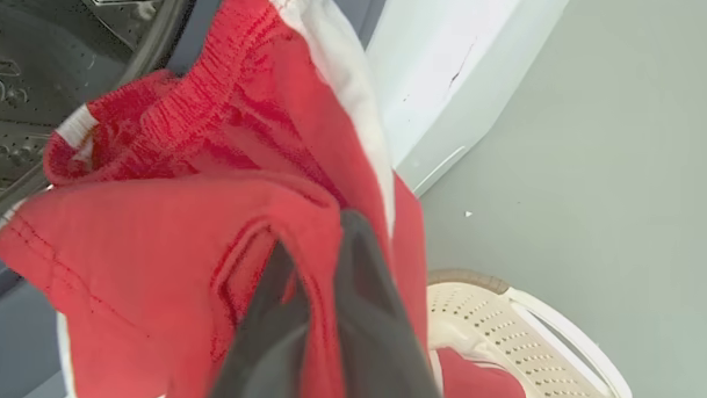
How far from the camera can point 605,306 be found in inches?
22.78

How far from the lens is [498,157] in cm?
61.8

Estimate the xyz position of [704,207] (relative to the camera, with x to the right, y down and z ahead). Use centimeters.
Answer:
(36.3, 0.8, 59.7)

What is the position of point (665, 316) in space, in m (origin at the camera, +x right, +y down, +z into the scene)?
(0.310, 0.117, 0.574)

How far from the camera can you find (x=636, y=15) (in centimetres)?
65.6

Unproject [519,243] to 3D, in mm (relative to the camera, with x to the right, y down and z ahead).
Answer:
(171, 46, 598)

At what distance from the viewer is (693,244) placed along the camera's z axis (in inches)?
23.17

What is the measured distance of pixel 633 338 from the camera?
570mm

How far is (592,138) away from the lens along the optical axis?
622 mm

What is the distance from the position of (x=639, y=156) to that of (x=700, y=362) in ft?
0.707

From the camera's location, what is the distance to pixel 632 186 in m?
0.607

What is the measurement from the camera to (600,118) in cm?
62.7

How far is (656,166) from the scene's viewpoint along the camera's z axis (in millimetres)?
610
